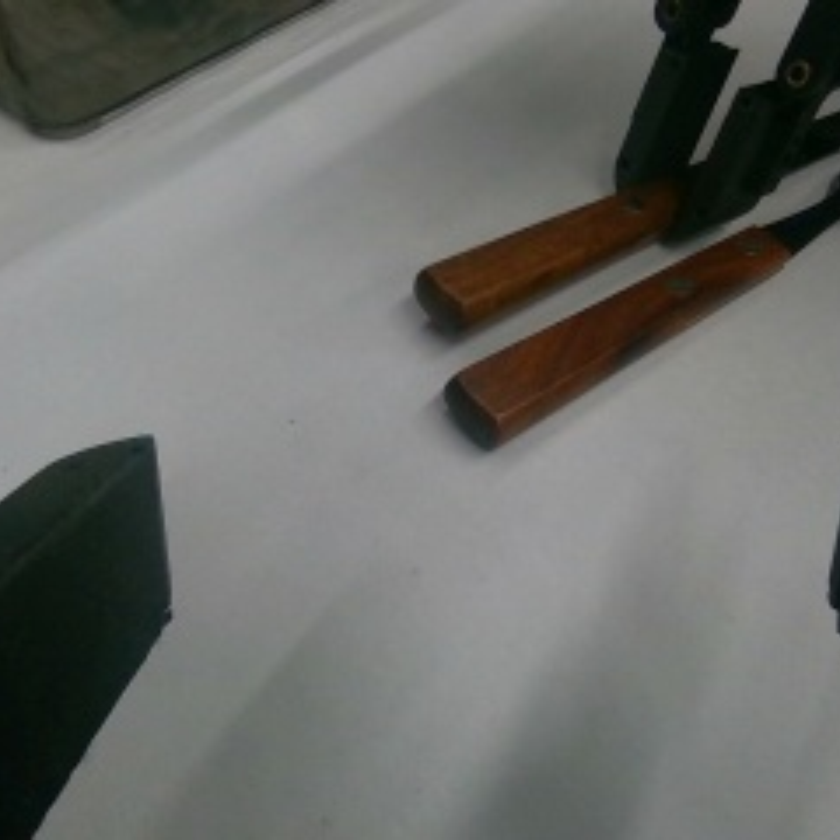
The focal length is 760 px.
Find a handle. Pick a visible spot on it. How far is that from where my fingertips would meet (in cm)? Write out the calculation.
Where the fingertips would meet: pixel (495, 470), depth: about 11.4 cm
Handle: pixel (540, 372), depth: about 15.8 cm
Forward = object depth - fingertip depth = 15.8 - 11.4 = 4.4 cm
Right of the fingertips: about 1.3 cm
Down from the fingertips: about -1.7 cm
Distance = sqrt(forward^2 + right^2 + down^2) = sqrt(4.4^2 + 1.3^2 + (-1.7)^2) = 4.9 cm
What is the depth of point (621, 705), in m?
0.13
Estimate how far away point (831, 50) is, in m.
0.16
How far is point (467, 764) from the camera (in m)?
0.12
